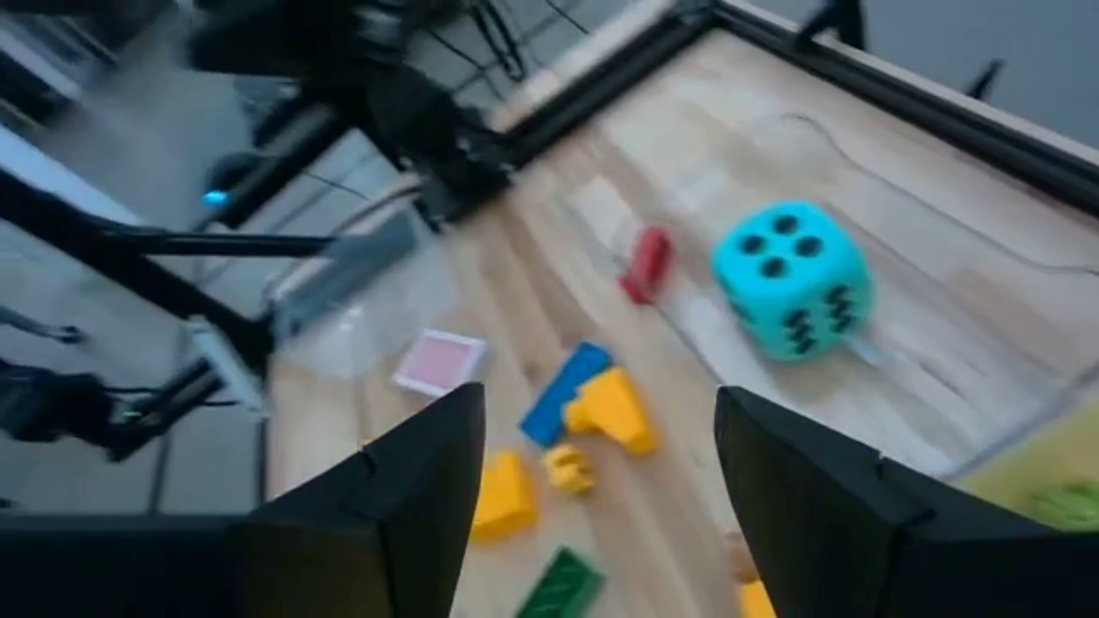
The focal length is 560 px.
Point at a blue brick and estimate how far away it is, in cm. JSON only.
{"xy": [589, 361], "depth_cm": 48.2}
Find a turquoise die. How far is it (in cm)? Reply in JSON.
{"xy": [787, 263], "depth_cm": 36.0}
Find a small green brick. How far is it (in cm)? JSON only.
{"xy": [570, 582], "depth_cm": 38.2}
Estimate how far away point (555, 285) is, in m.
0.572
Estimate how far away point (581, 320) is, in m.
0.529
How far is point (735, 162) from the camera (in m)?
0.546
